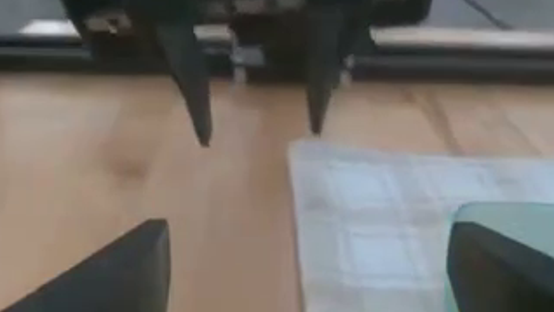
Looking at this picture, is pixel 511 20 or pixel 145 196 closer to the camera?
pixel 145 196

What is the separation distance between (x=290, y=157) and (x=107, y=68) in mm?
262

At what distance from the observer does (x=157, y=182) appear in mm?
415

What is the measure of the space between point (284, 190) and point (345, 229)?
0.214 feet

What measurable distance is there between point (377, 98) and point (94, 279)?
505 mm

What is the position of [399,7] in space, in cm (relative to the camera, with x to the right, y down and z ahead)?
(6.3, -7.6, 29.4)

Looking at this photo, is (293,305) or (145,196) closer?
(293,305)

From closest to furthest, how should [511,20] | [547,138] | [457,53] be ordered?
[547,138], [457,53], [511,20]

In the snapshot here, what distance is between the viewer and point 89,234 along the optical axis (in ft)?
1.172

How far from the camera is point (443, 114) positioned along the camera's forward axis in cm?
53.4

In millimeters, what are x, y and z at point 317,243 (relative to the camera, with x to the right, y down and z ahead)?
(24, 53, 347)

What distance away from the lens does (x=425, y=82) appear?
601 mm

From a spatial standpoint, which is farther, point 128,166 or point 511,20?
point 511,20

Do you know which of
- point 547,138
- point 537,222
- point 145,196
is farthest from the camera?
point 547,138

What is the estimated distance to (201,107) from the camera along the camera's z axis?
269mm

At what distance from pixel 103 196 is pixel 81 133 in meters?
0.103

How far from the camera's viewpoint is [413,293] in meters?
0.315

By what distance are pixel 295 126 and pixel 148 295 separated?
16.24 inches

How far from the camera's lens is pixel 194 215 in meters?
0.380

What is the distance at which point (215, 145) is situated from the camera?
0.467 metres

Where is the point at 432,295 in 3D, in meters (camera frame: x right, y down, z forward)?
(0.085, 0.077, 0.315)

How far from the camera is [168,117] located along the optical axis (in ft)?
1.670

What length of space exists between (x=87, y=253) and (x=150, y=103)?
8.78 inches
